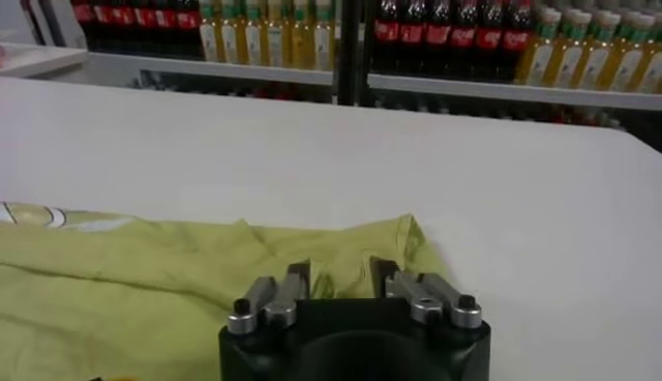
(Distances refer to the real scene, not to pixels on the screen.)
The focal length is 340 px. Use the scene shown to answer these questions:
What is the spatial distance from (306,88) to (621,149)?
39.28 inches

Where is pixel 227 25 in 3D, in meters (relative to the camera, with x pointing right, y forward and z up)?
(-0.331, 1.047, 0.519)

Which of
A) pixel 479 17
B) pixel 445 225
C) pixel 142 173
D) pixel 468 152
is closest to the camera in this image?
pixel 445 225

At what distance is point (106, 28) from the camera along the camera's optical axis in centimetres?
111.1

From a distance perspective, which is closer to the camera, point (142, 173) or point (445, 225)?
point (445, 225)

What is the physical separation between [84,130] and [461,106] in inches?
44.57

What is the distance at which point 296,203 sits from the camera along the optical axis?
0.357 metres

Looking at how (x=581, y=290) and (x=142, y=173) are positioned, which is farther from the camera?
(x=142, y=173)

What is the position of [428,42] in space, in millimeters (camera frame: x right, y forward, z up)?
(272, 989, 438)

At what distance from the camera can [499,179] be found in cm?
41.2

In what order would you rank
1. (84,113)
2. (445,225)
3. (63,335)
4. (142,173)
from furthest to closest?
(84,113) > (142,173) > (445,225) > (63,335)

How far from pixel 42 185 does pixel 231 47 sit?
0.843 meters

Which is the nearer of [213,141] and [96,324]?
[96,324]

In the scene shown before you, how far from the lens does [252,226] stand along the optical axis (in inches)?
12.77

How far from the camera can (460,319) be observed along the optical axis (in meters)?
0.154

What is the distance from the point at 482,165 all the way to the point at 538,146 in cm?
11.8

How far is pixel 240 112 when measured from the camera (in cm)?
55.4

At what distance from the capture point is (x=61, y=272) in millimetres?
268

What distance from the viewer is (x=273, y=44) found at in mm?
1054

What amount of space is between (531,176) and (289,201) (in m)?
0.298

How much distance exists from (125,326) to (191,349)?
0.172 ft

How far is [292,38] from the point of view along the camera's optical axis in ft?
3.444

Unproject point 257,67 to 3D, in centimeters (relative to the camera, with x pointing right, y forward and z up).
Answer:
(-24.4, 107.1, 39.6)
